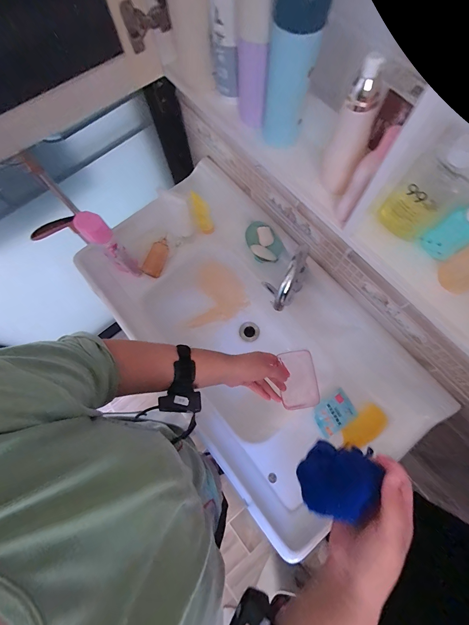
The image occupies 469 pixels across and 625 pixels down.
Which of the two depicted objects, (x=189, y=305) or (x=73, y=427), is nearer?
(x=73, y=427)

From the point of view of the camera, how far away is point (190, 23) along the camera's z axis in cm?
38.9

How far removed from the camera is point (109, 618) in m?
0.203

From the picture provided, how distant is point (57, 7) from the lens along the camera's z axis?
297 millimetres

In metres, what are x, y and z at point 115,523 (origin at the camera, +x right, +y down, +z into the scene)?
(-0.101, 0.178, 0.236)

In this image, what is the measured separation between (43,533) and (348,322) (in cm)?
70.1

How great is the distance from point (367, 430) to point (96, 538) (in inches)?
23.29

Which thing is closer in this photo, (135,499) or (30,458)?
(30,458)

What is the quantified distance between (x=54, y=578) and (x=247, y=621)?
9.25 inches

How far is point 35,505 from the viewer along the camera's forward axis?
197mm

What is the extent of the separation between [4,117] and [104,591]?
0.590 metres

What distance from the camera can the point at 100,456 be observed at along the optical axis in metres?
0.254

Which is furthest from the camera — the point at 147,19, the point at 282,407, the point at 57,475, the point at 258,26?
the point at 282,407

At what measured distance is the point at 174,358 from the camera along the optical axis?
1.557 ft

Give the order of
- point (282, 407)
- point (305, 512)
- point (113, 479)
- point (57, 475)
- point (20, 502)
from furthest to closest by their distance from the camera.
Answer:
point (282, 407) → point (305, 512) → point (113, 479) → point (57, 475) → point (20, 502)

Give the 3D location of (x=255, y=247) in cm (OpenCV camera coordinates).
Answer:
(5.2, -16.4, 70.2)

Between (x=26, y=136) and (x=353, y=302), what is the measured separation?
0.748m

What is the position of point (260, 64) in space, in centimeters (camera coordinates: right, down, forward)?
(3.4, -31.5, 35.7)

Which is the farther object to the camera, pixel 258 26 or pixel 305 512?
pixel 305 512

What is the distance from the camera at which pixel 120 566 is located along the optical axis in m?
0.225

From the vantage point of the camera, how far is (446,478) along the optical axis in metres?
0.773

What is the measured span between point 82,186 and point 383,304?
80.9cm

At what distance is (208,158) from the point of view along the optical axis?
78.1 cm
